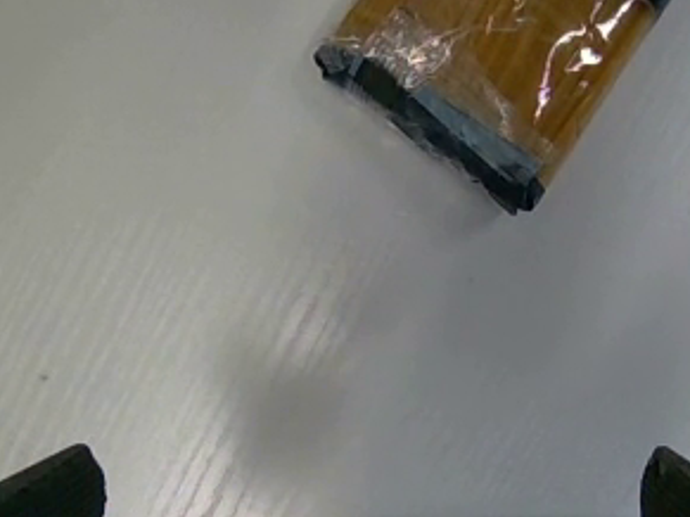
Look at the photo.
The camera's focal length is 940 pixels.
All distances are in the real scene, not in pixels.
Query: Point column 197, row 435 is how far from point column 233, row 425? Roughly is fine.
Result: 11 millimeters
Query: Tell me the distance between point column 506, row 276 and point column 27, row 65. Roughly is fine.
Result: 161 millimeters
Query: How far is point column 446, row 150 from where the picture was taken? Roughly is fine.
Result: 271 millimeters
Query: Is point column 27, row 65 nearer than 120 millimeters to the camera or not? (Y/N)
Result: N
